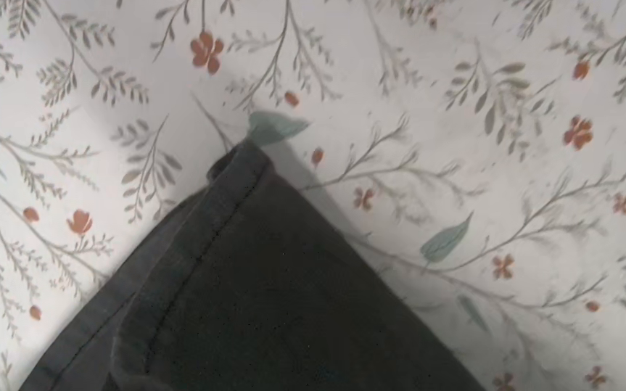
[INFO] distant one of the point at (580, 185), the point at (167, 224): the point at (580, 185)
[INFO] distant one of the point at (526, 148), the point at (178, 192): the point at (526, 148)
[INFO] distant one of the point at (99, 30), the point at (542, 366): the point at (542, 366)
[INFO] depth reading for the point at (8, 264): 22cm
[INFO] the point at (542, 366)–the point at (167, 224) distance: 22cm
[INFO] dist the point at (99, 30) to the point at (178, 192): 9cm
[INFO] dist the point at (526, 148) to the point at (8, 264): 28cm
